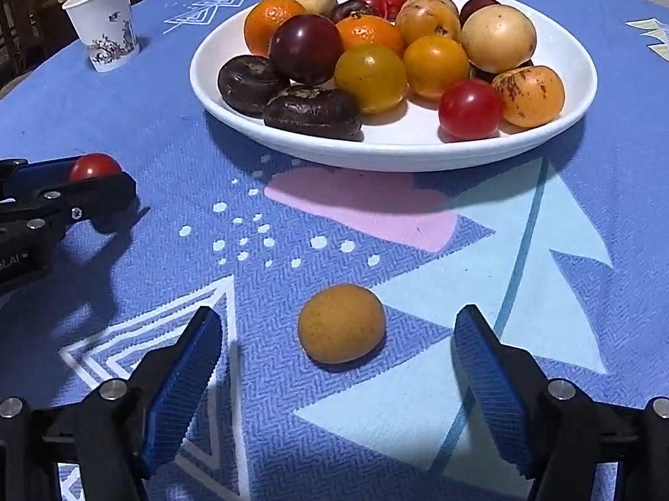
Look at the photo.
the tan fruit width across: 1.2 inches
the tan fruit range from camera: 4.5 inches
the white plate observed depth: 5.7 inches
